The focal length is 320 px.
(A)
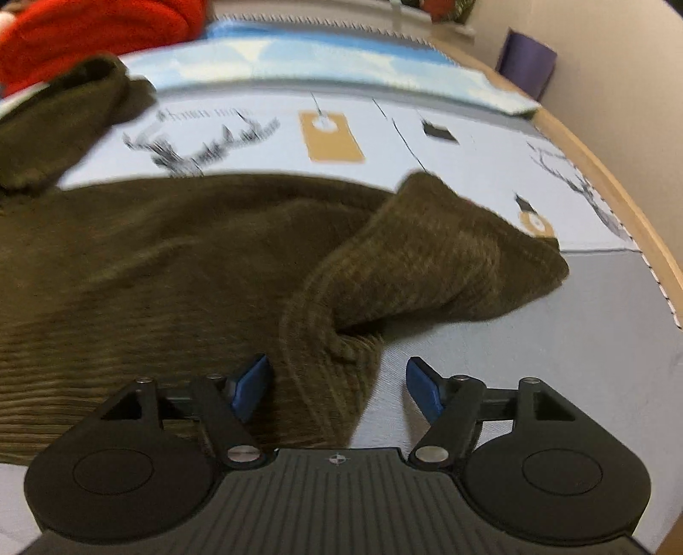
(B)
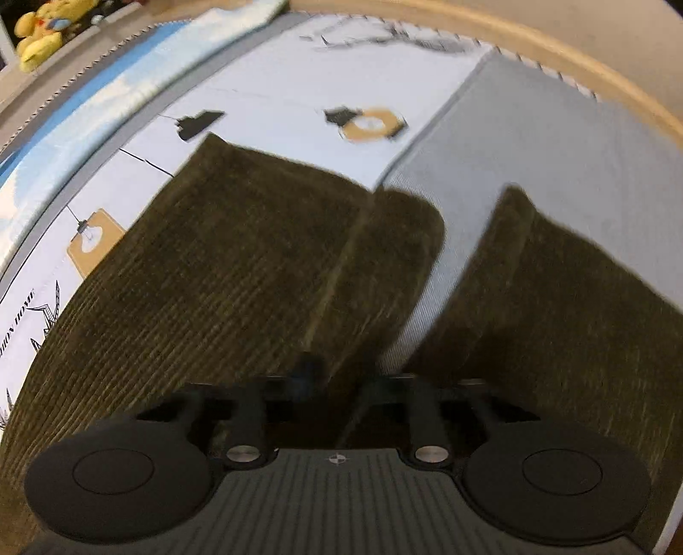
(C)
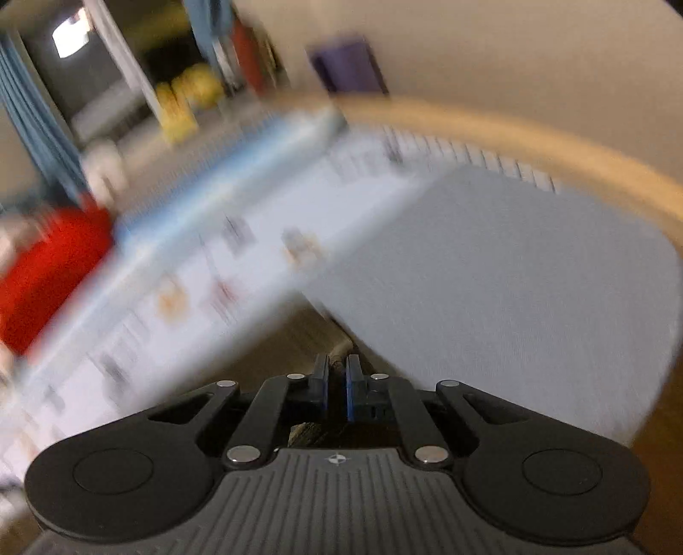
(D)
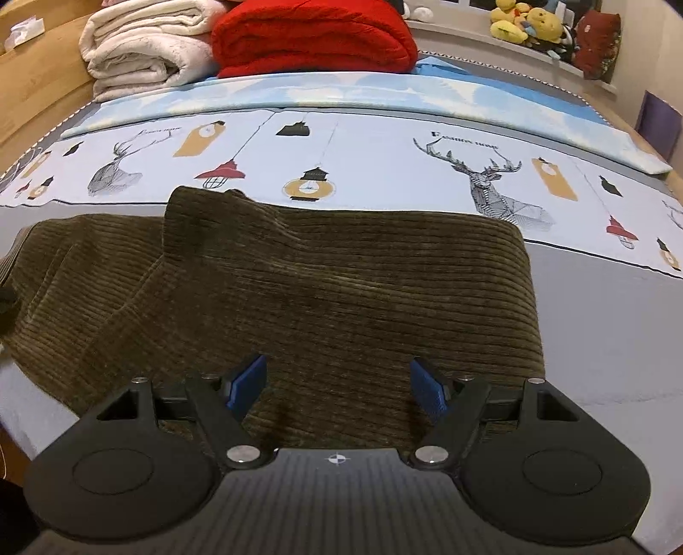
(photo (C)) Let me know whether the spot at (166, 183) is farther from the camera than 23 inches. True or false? True.
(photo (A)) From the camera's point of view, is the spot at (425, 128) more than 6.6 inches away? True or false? True.
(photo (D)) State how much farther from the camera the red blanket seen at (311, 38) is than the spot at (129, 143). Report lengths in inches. About 5.2 inches.
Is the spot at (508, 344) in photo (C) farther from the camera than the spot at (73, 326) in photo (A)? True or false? True.
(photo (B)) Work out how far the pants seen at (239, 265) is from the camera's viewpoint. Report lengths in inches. About 6.6 inches.
